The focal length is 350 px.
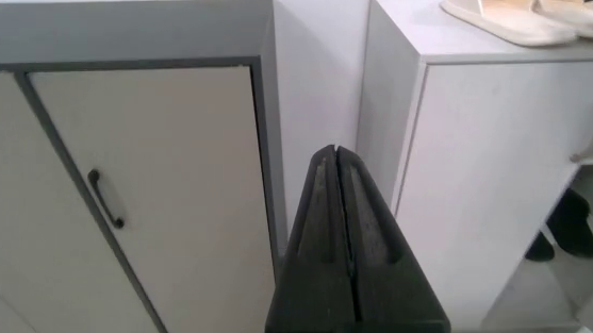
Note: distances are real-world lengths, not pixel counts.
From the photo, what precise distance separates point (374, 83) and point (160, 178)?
34.6cm

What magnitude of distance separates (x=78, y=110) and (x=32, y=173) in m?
0.128

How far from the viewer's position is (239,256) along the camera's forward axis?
1.791ft

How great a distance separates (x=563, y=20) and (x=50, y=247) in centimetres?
74.4

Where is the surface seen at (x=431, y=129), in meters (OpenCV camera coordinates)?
(0.154, -0.043, 0.401)

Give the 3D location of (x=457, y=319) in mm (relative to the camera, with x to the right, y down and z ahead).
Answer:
(329, 315, 710)

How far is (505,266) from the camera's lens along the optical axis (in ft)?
1.934

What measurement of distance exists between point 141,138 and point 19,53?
0.145m

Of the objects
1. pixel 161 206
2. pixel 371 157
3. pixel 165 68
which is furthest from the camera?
pixel 371 157

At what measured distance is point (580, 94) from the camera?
1.251 feet

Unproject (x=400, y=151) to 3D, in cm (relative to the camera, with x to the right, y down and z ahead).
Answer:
(12.6, -1.8, 42.6)

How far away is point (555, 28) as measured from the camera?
14.79 inches

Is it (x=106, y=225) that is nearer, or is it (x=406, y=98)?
(x=406, y=98)

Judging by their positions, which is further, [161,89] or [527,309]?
[527,309]

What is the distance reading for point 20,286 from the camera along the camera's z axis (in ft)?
1.976

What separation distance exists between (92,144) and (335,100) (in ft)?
1.367

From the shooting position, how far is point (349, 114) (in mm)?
693

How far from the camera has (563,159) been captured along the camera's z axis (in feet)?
1.444

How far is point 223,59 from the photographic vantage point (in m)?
0.351

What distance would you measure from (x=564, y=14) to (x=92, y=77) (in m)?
0.538

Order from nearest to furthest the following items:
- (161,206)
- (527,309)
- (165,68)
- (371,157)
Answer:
(165,68)
(161,206)
(371,157)
(527,309)

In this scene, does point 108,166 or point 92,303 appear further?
point 92,303

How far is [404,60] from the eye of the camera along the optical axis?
40.5cm
